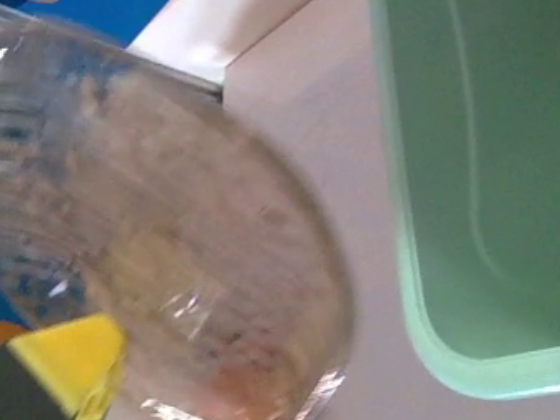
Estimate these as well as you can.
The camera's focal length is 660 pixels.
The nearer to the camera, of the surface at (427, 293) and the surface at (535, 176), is the surface at (427, 293).
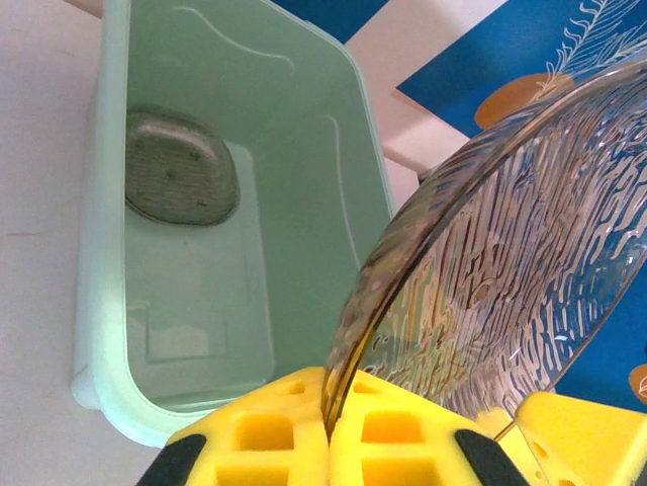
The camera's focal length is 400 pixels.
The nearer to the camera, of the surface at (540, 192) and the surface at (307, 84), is the surface at (540, 192).
